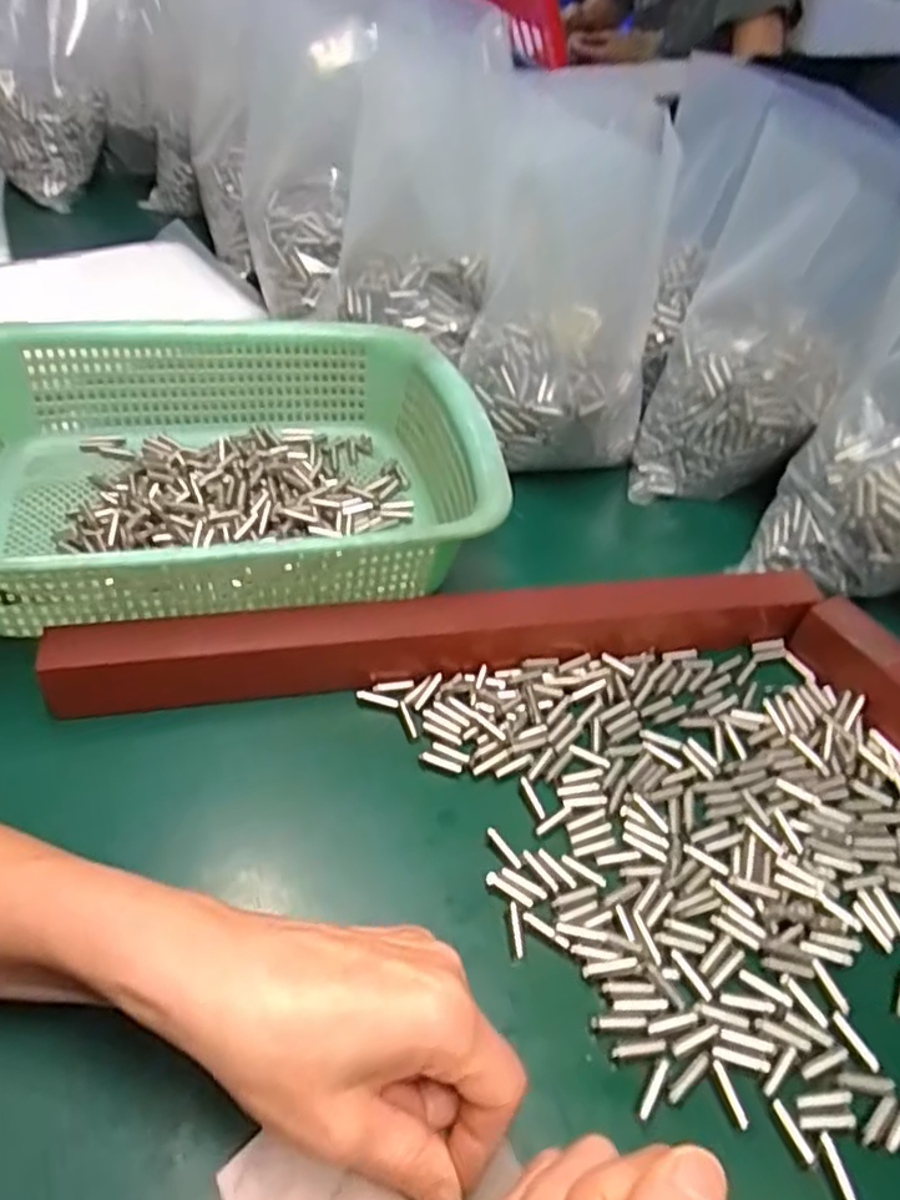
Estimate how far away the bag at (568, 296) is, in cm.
48.7
